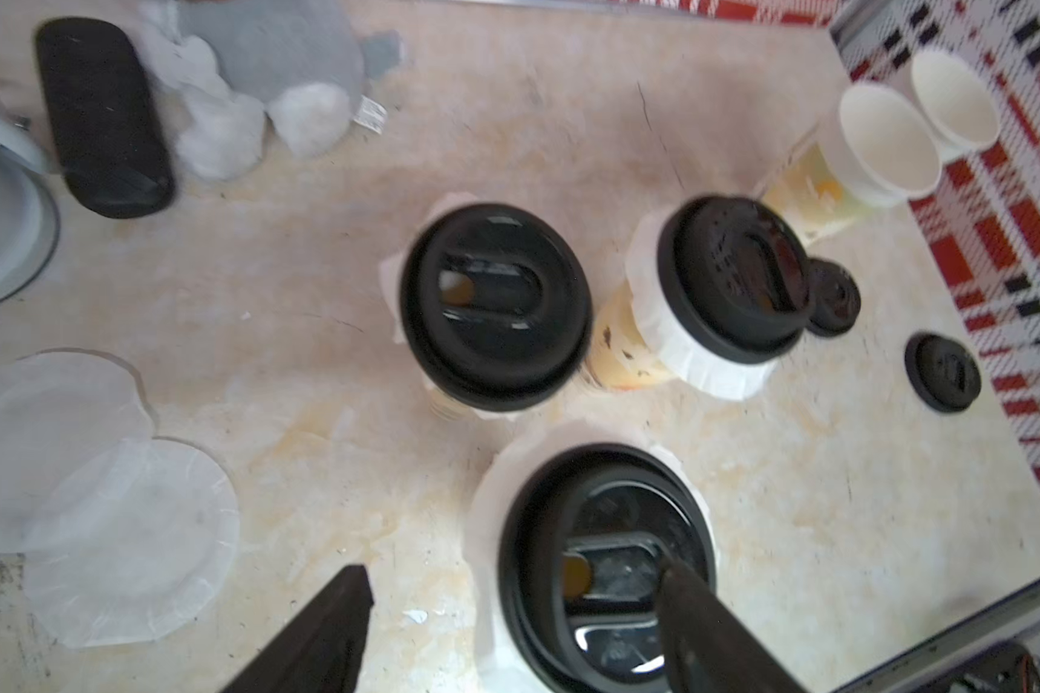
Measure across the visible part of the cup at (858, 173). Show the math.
Physical size: about 7.3 cm
Opposite edges: (813, 128), (891, 206)
Apparent size = sqrt((891 - 813)^2 + (206 - 128)^2) = 110 px
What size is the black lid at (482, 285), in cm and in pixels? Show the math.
Physical size: about 8.3 cm
Opposite edges: (441, 218), (548, 395)
Apparent size = sqrt((548 - 441)^2 + (395 - 218)^2) = 207 px
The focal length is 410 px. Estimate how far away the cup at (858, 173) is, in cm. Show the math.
Distance = focal length * physical size / apparent size = 410 * 7.3 / 110 = 27.2 cm
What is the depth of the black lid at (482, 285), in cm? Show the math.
Distance = focal length * physical size / apparent size = 410 * 8.3 / 207 = 16.4 cm
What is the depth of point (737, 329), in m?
0.19
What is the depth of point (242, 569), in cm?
27.7
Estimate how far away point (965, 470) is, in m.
0.45
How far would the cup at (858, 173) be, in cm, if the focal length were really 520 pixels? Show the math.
Distance = focal length * physical size / apparent size = 520 * 7.3 / 110 = 34.5 cm
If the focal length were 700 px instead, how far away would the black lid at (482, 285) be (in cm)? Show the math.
Distance = focal length * physical size / apparent size = 700 * 8.3 / 207 = 28.1 cm
